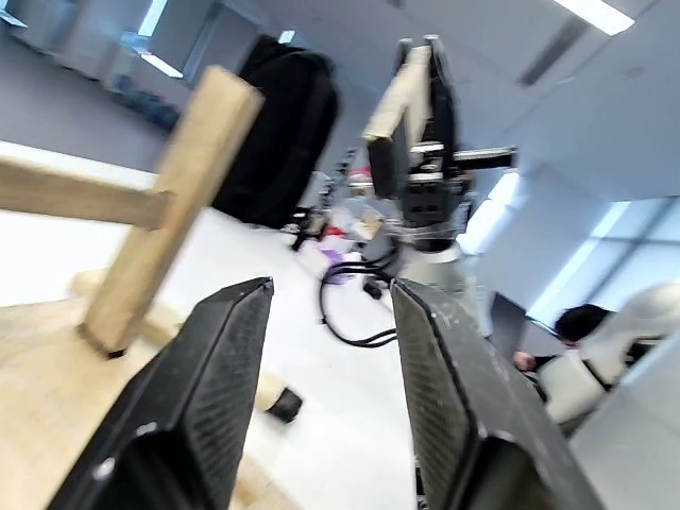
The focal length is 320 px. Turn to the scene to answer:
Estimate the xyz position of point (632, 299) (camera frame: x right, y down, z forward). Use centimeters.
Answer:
(31.8, 3.0, 34.9)

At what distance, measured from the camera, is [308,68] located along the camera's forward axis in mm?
719

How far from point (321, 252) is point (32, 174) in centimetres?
62.6

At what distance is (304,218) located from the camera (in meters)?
0.93

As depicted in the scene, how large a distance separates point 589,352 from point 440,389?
440 mm

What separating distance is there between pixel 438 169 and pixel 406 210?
0.121 ft

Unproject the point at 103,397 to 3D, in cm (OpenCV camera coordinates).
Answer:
(-14.9, 8.0, 20.3)

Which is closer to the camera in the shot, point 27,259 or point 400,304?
point 400,304

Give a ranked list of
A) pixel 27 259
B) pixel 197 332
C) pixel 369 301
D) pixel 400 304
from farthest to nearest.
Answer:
pixel 369 301 → pixel 27 259 → pixel 400 304 → pixel 197 332

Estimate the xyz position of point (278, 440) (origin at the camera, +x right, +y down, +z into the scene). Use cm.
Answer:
(-5.5, 15.3, 29.2)

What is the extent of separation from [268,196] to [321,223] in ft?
0.55

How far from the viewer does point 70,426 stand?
0.18 metres

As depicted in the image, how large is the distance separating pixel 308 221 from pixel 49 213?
77.7cm

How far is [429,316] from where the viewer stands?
2.77 inches

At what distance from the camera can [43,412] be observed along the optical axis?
0.576 ft

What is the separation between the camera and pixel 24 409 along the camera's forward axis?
17.1 centimetres

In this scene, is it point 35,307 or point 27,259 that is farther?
point 27,259

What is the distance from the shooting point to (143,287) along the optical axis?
0.22 metres

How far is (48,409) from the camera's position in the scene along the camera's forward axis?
0.586 ft

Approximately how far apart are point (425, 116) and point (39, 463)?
0.910 ft

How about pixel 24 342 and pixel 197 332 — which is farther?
pixel 24 342

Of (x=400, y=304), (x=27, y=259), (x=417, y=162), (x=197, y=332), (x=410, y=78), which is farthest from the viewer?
(x=27, y=259)

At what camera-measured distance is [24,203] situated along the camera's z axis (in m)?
0.15
